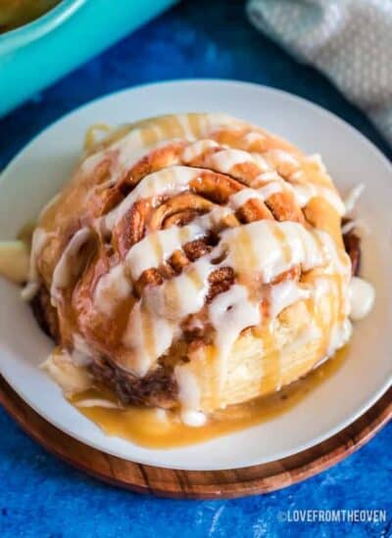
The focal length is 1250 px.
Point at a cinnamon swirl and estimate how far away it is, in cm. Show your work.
Location: (195, 266)
Opposite edges: (30, 275), (357, 254)
Size in pixels = √((357 − 30)² + (275 − 254)²) = 328 px
Physical size ≈ 10.5 cm
Depth = focal length × physical size ÷ size in pixels = 1250 × 10.5 ÷ 328 = 40.0 cm
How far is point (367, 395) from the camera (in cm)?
41.1
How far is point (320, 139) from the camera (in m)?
0.466
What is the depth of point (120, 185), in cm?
40.5
